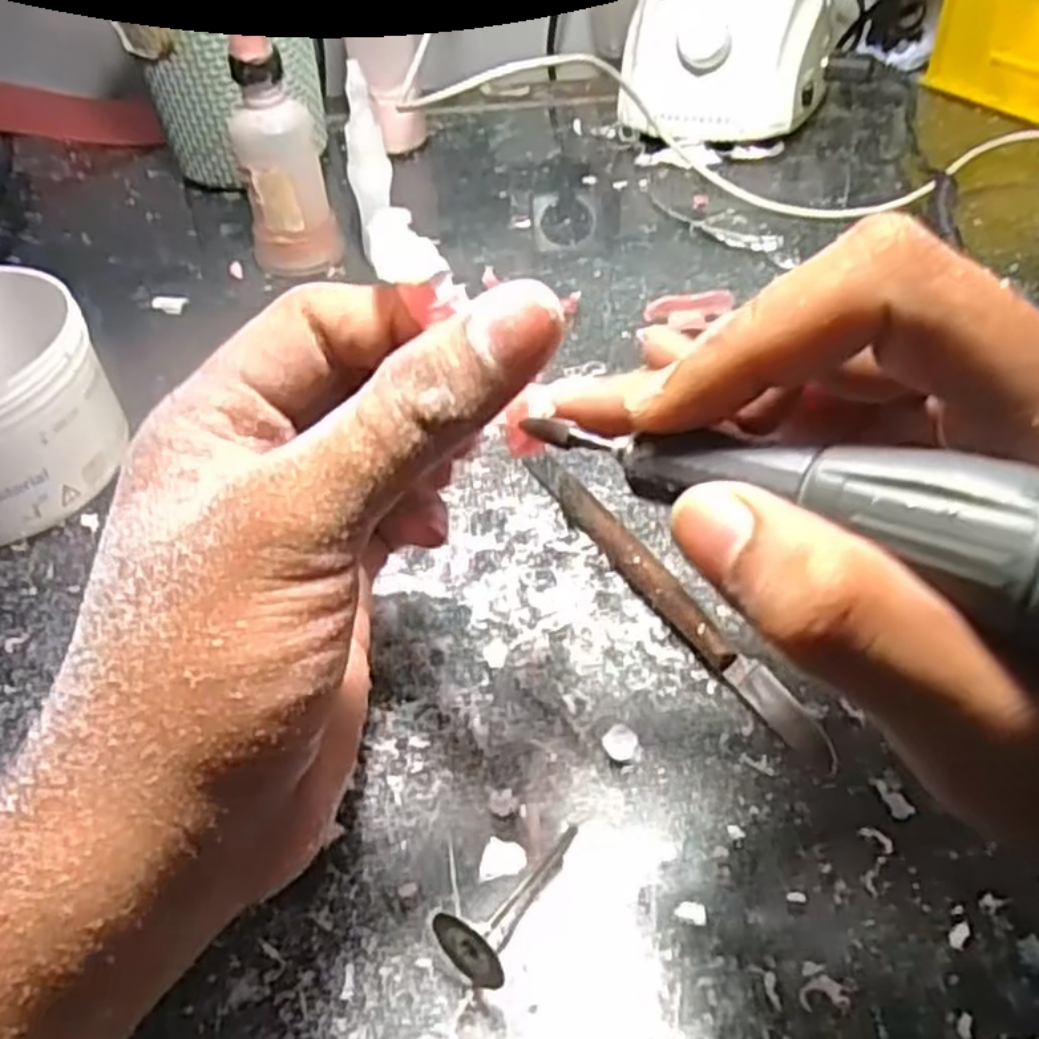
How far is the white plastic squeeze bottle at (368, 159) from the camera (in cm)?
42.6
